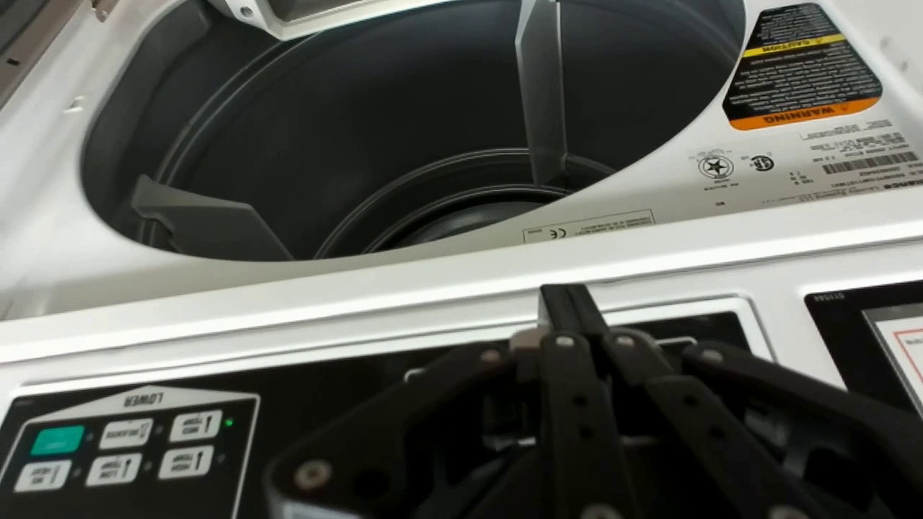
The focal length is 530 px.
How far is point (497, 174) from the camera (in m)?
1.06
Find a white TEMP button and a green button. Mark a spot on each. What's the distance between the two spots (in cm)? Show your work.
White TEMP button: pixel (197, 426), depth: about 23.3 cm
Green button: pixel (59, 440), depth: about 24.3 cm
Gap in the image plane: about 6.9 cm
Depth gap = 24.3 - 23.3 = 1.0 cm
Total distance = sqrt(gap in the image plane^2 + depth gap^2) = sqrt(6.9^2 + 1.0^2) = 7.0 cm
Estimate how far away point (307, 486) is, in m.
0.08
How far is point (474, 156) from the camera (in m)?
1.04
